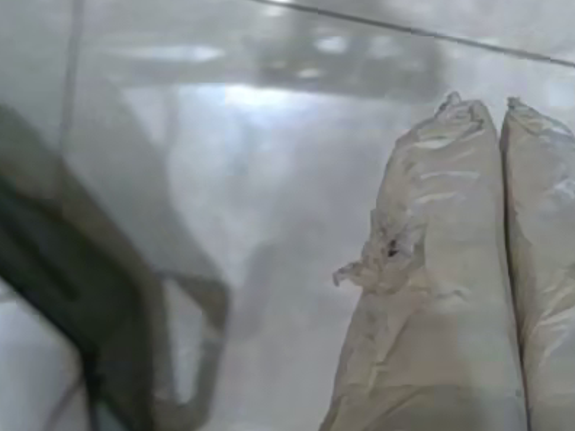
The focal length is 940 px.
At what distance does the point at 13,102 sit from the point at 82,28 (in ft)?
0.274

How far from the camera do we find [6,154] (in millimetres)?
787

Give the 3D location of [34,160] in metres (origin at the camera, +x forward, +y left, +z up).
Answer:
(0.789, 0.201, 0.046)

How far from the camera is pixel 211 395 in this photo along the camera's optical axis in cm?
87.3

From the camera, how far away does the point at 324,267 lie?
817 mm

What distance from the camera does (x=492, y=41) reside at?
73.0cm

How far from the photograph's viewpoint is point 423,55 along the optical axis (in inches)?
29.01

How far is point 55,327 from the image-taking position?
60.3 cm

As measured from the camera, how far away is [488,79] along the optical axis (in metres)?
0.741

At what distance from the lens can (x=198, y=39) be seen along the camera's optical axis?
2.435 feet

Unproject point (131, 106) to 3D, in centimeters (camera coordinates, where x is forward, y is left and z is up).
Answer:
(76.7, 12.2, 8.8)

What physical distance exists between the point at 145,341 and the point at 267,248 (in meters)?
0.130

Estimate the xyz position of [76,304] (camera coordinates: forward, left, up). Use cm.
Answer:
(62.9, 13.4, -5.7)

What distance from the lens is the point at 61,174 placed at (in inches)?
31.19

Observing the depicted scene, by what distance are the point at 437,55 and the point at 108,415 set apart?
0.365 metres
